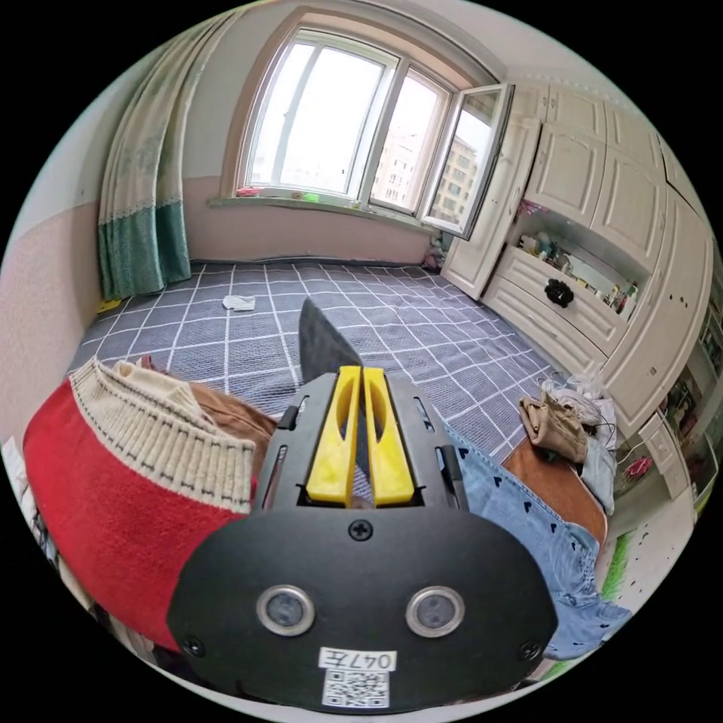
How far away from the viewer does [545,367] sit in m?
2.272

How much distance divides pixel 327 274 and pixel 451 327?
5.576ft

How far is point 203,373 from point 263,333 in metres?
0.540

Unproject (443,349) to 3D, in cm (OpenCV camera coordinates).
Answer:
(77.9, -18.8, 195.6)

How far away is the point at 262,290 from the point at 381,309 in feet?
4.159

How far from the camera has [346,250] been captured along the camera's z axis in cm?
303.2

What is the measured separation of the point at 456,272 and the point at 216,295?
3.698 m

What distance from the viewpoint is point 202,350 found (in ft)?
3.940

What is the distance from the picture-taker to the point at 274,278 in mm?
2205

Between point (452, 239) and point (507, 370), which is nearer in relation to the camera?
point (507, 370)

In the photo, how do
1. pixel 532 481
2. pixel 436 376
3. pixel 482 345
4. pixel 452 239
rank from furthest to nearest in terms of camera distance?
pixel 452 239 > pixel 482 345 > pixel 436 376 > pixel 532 481

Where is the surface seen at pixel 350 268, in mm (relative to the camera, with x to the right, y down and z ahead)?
(-192, -1498, 2971)

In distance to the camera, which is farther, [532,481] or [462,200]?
[462,200]

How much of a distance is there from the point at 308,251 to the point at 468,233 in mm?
2531

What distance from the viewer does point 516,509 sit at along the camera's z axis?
85.3cm

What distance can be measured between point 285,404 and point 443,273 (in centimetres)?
378.1

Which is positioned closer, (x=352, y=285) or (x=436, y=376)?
(x=436, y=376)

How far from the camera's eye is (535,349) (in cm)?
254.1

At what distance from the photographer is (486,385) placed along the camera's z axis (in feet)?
5.552

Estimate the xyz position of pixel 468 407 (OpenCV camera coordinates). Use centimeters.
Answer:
(77.6, 28.5, 144.5)

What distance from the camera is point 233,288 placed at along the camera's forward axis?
187.7 centimetres

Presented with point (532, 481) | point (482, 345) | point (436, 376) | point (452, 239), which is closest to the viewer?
point (532, 481)

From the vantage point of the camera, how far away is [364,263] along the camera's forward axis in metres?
3.148
